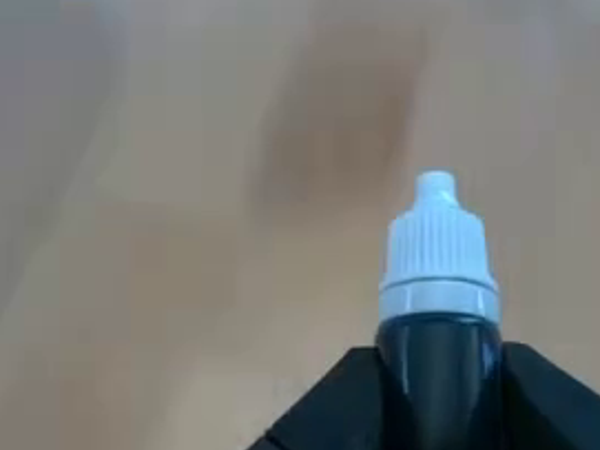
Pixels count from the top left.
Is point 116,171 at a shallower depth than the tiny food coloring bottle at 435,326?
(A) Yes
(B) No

B

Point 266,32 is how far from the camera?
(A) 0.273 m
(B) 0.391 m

A

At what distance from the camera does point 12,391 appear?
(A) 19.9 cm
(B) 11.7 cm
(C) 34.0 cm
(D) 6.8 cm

A

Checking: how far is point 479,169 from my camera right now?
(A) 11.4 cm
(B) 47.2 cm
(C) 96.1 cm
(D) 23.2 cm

D

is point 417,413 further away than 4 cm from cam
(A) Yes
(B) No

A

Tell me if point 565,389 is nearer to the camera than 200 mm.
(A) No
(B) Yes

B

